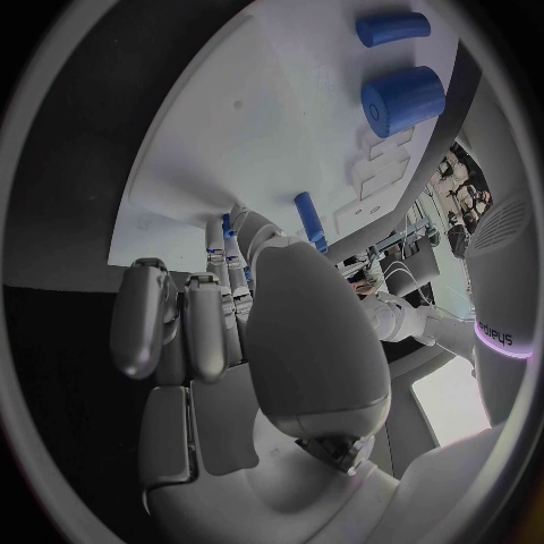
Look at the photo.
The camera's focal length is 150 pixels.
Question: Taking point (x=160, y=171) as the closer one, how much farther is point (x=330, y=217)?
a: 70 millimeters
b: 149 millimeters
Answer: b

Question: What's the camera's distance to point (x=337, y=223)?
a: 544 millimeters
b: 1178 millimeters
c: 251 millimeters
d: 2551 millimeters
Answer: c

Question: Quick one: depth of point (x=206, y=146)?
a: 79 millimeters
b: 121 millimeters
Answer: a

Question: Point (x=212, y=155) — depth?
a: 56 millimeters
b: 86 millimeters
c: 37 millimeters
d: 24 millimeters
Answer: b

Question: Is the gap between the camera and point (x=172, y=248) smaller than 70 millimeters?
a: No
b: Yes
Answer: a

